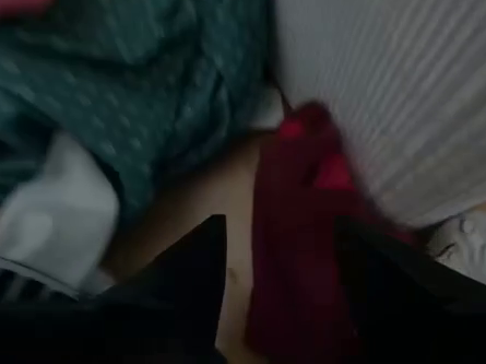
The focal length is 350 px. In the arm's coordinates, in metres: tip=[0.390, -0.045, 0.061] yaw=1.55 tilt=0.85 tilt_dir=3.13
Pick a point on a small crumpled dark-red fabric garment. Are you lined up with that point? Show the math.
Small crumpled dark-red fabric garment: at (308, 227)
Where the gripper would land if lowered vertically: (275, 264)
Offset right in the image ~ 0.014 m
Offset up in the image ~ 0.012 m
Image right, in the arm's axes = (cos(yaw), sin(yaw)) = (cos(1.55), sin(1.55)) = (0.021, 1.000)
Image up, in the arm's axes = (-sin(yaw), cos(yaw)) = (-1.000, 0.021)
Move = offset right * image right + offset up * image up = 0.014 * (0.021, 1.000) + 0.012 * (-1.000, 0.021) = (-0.012, 0.014) m
Goal = tip + move = (0.390, -0.045) + (-0.012, 0.014) = (0.378, -0.031) m
Distance to move = sqrt((-0.012)**2 + 0.014**2) = 0.018 m
Lined up (within 0.02 m)? 0.018 < 0.02, so yes
